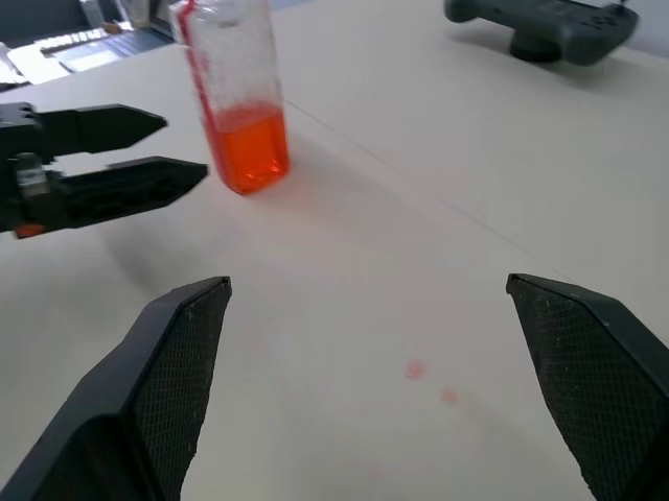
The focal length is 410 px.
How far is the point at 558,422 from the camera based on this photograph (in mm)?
80

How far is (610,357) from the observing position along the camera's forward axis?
0.07 meters

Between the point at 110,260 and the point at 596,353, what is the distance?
29.0 centimetres

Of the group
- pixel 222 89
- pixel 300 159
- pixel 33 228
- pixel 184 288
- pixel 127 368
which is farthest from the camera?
pixel 300 159

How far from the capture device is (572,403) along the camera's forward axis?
7.5cm

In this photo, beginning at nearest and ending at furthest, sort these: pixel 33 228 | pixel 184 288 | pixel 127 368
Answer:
pixel 127 368, pixel 184 288, pixel 33 228

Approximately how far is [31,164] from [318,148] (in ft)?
0.75

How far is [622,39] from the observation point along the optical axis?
1.308ft

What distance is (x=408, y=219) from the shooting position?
0.30 meters

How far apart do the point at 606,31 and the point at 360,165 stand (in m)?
0.28

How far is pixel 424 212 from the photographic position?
306mm

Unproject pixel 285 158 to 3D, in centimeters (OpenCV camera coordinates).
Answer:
(-3.6, -7.7, 33.9)

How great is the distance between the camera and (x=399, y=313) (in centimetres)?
24.4

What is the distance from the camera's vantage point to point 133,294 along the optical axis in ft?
0.86

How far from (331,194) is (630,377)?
0.28 meters

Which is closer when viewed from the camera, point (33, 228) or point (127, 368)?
point (127, 368)

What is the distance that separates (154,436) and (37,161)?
0.19 metres

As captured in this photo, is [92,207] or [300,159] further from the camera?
[300,159]

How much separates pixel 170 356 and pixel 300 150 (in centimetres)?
32.3

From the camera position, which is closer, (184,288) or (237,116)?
(184,288)

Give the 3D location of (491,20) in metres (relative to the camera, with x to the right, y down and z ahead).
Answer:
(0.189, -0.271, 0.475)

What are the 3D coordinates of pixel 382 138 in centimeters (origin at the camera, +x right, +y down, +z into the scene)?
(4.8, -10.5, 37.9)

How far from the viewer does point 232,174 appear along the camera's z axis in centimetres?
31.7
